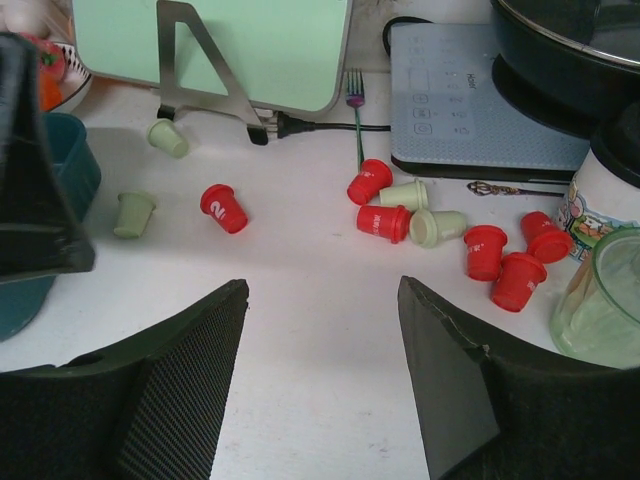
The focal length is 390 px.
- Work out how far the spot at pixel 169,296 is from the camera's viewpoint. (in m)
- About 0.346 m from the camera.
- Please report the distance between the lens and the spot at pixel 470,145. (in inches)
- Close to 14.9 in.
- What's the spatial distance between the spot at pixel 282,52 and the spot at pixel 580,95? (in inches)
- That's roughly 10.9 in.
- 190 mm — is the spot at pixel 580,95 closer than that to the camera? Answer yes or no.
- No.
